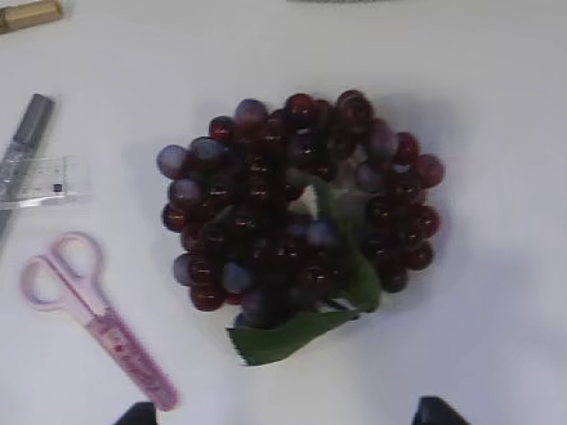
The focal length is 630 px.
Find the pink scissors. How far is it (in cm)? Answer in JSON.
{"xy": [81, 296], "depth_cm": 37.9}
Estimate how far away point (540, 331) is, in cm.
34.8
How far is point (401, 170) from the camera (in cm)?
33.7
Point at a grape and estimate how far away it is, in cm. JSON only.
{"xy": [173, 157], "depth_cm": 32.7}
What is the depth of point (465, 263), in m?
0.358
